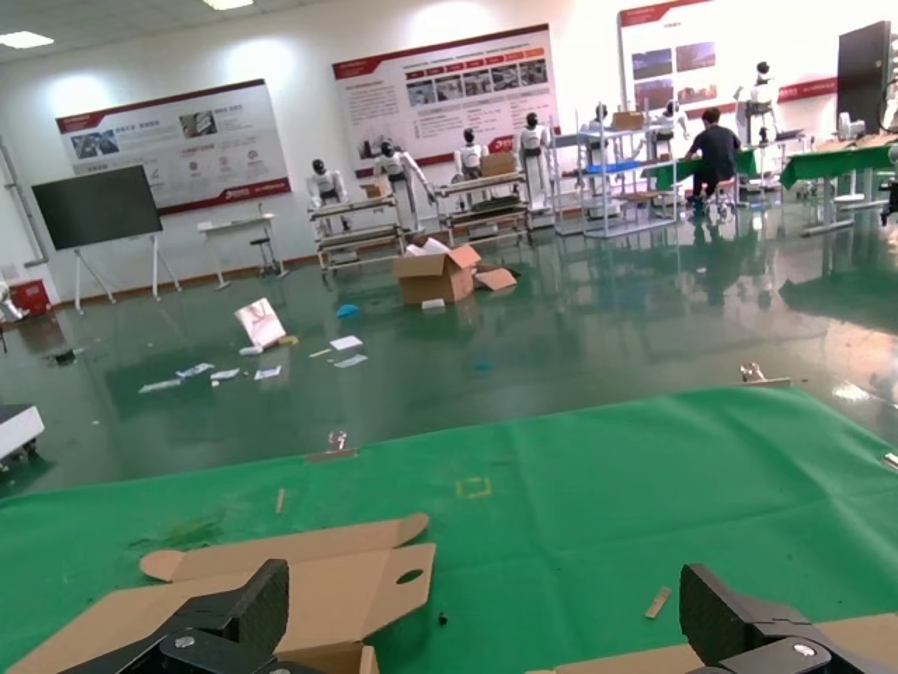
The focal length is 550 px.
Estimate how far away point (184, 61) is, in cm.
587.7
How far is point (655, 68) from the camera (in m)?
6.23
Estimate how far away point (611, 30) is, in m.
6.22
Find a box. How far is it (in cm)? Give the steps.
Position in the image: (428, 277)
Opposite edges: (399, 285), (471, 271)
Size in the image = √((471 − 399)² + (285 − 271)²) = 73 px
Physical size ≈ 59.0 cm
Depth = focal length × physical size ÷ size in the image = 550 × 59.0 ÷ 73 = 444.5 cm
